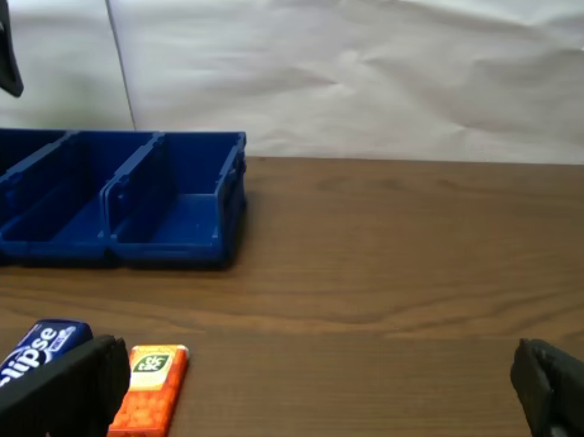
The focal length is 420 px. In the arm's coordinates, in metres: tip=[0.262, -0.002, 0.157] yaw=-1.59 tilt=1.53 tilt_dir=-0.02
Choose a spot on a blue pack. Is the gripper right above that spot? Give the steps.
Blue pack: pixel (31, 359)
Spot straight below the gripper: below the image
Offset right in the image ≈ -0.189 m
Offset up in the image ≈ 0.105 m
Image right, in the arm's axes = (cos(yaw), sin(yaw)) = (cos(-1.59), sin(-1.59)) = (-0.019, -1.000)
Image up, in the arm's axes = (-sin(yaw), cos(yaw)) = (1.000, -0.019)
Move = offset right · image right + offset up · image up = -0.189 · (-0.019, -1.000) + 0.105 · (1.000, -0.019) = (0.109, 0.187) m
New position = tip + move = (0.262, -0.002) + (0.109, 0.187) = (0.371, 0.185) m
Length of the move = √(0.109² + 0.187²) = 0.216 m
Lined up (within 0.02 m)? 0.216 ≥ 0.02, so no
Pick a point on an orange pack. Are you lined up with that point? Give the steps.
Orange pack: pixel (150, 374)
Spot straight below the gripper: below the image
Offset right in the image ≈ -0.112 m
Offset up in the image ≈ 0.102 m
Image right, in the arm's axes = (cos(yaw), sin(yaw)) = (cos(-1.59), sin(-1.59)) = (-0.019, -1.000)
Image up, in the arm's axes = (-sin(yaw), cos(yaw)) = (1.000, -0.019)
Move = offset right · image right + offset up · image up = -0.112 · (-0.019, -1.000) + 0.102 · (1.000, -0.019) = (0.104, 0.110) m
New position = tip + move = (0.262, -0.002) + (0.104, 0.110) = (0.366, 0.108) m
Length of the move = √(0.104² + 0.110²) = 0.151 m
Lined up (within 0.02 m)? 0.151 ≥ 0.02, so no
